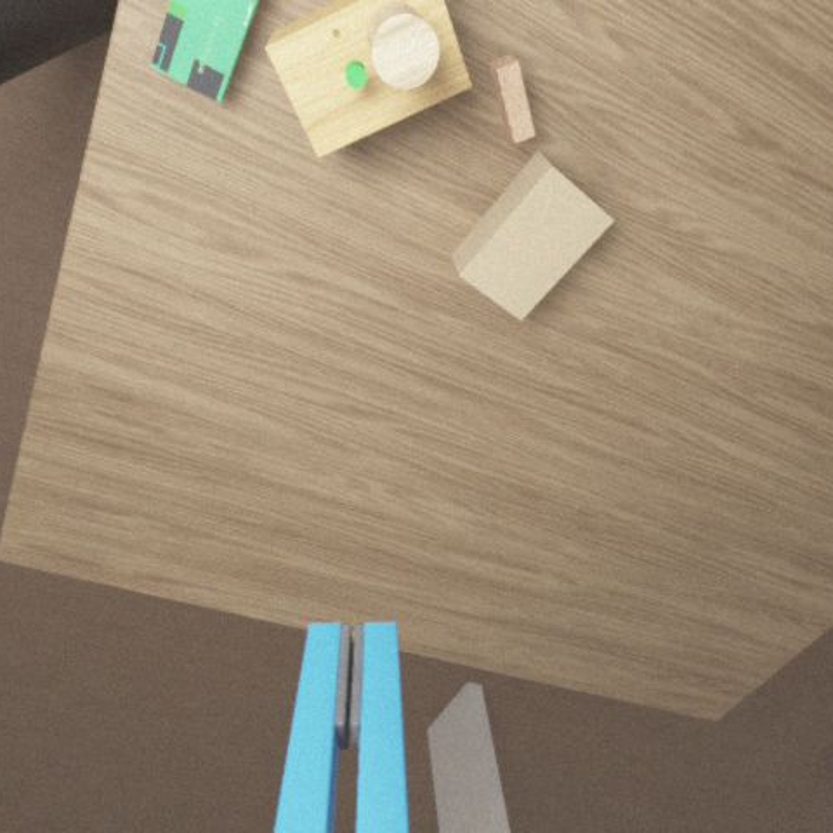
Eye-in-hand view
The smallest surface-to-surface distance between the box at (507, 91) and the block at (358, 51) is 2.4 cm.
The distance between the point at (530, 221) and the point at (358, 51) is 18.1 cm.
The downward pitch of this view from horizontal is 54°.
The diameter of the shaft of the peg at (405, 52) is 3.6 cm.
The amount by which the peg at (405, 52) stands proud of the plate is 7.0 cm.
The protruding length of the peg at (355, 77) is 2.1 cm.
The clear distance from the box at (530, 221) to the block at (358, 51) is 9.1 cm.
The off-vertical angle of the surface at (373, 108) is 90°.
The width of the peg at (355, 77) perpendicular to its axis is 1.3 cm.
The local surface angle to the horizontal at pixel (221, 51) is 0°.
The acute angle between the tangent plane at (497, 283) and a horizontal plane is 0°.
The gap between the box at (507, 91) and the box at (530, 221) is 2.1 cm.
